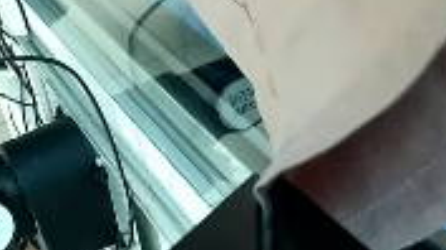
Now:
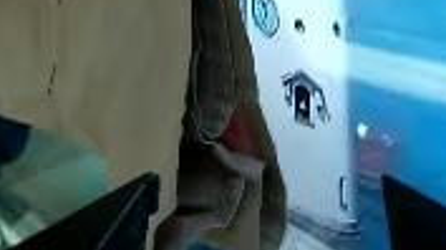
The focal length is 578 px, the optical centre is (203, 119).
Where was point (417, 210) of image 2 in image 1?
on the gripper
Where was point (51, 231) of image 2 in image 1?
on the gripper
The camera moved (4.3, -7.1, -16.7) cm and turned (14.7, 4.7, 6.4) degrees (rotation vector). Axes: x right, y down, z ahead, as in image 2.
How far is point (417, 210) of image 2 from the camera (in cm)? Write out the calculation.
Match in image 1: it moves with the camera, so can't triangulate
Estimated depth ≈ 13.8 cm
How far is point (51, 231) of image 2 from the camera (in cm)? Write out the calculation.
Match in image 1: it moves with the camera, so can't triangulate
Estimated depth ≈ 12.5 cm
